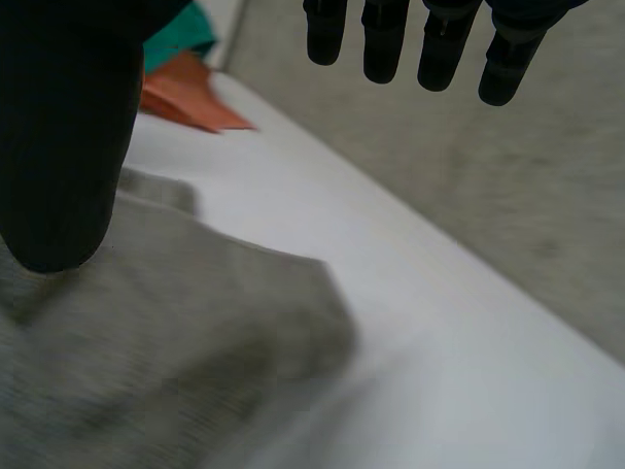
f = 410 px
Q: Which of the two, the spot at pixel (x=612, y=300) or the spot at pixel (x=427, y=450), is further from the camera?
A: the spot at pixel (x=612, y=300)
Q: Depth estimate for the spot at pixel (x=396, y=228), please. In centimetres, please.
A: about 58.2 cm
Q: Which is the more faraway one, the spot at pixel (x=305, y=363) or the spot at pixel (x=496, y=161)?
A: the spot at pixel (x=496, y=161)
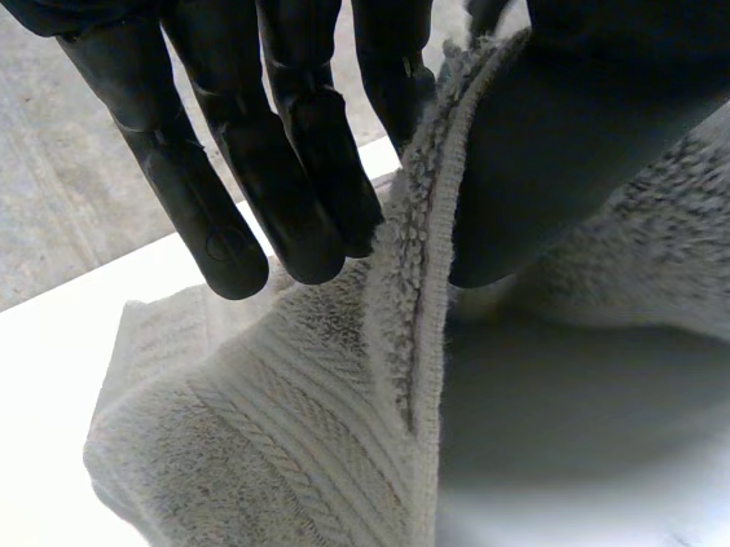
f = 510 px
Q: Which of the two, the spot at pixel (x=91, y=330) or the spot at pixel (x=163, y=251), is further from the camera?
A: the spot at pixel (x=163, y=251)
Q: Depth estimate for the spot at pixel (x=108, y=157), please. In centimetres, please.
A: about 64.0 cm
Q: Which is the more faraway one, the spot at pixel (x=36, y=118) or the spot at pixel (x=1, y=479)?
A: the spot at pixel (x=36, y=118)
